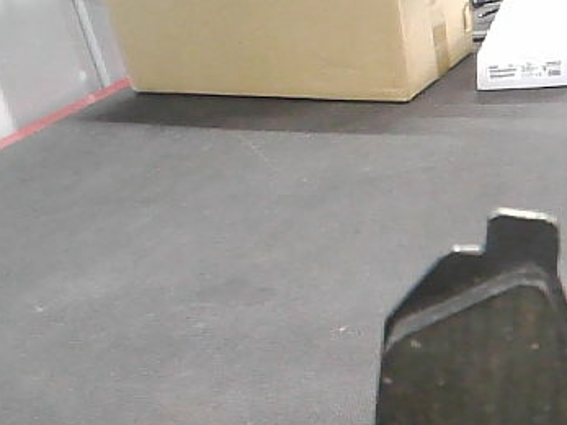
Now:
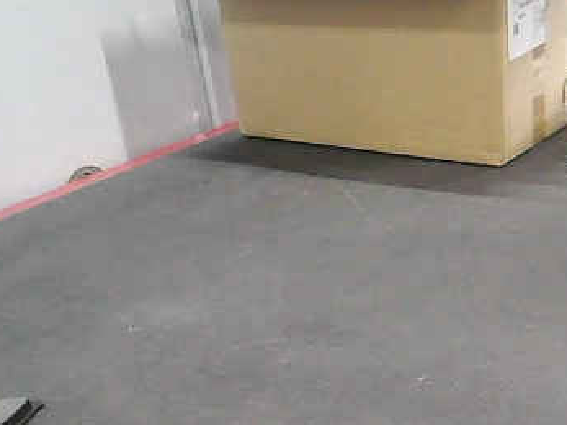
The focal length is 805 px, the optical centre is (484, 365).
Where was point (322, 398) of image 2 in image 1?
[244, 359]
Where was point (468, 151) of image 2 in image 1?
[371, 88]
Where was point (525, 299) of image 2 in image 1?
[441, 238]
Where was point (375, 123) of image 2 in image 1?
[272, 67]
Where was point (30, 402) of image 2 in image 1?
out of view
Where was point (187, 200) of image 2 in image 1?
[83, 167]
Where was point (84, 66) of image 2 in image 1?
out of view
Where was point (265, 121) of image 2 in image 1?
[157, 75]
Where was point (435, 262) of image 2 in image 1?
[347, 208]
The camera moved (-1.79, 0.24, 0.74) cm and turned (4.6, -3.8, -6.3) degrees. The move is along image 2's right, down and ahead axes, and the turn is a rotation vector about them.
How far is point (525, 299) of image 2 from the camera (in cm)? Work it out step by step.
In image 1: (441, 238)
Lens distortion: small
Corrected for the turn = (441, 238) rotated by (-4.6, 3.8, 6.3) degrees = (505, 303)
Disparity in x = 505 − 525 = -20 px
Pixels from centre = 505 − 484 = 21 px
Depth = (focal length × move right − pixels from centre × move ahead) / disparity = (805 × (-1.79) − 21 × 0.74) / (-20) = (-1440.95 − 15.54) / (-20) = -1456.49 / (-20) = 72.8 cm
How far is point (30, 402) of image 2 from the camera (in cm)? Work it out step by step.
In image 1: out of view, so can't triangulate
Estimated depth ≈ 60.0 cm
